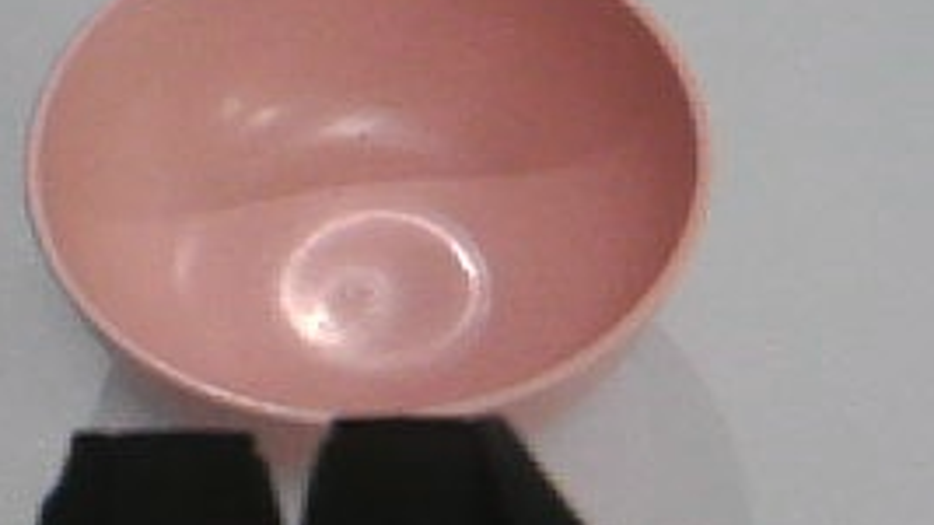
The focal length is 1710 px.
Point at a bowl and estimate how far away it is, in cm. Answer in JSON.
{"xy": [369, 162], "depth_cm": 40.6}
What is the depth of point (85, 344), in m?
0.390
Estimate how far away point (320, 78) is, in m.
0.407
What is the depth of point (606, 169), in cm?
37.6
